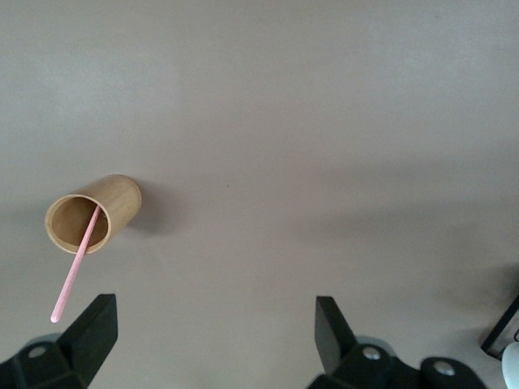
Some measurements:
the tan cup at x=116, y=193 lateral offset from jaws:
left: 16.0 cm
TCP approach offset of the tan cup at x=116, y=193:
30.6 cm
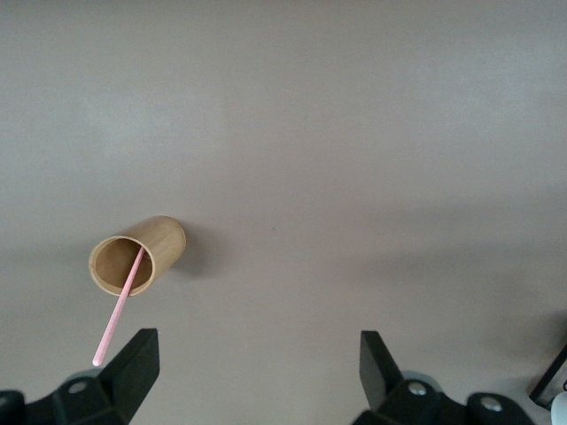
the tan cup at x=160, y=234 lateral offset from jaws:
left: 15.8 cm
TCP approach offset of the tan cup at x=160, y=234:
31.1 cm
